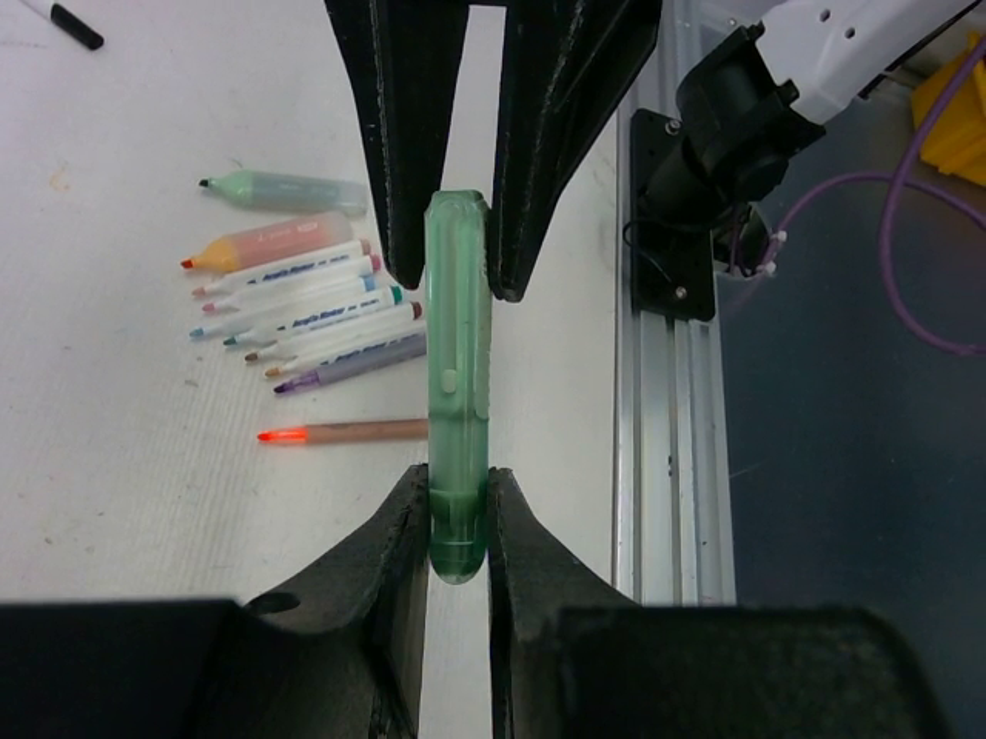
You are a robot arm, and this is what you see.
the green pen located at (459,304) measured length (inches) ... 3.2
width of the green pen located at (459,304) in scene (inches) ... 0.5
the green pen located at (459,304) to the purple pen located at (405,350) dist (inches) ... 10.3
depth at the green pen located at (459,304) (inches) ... 4.9
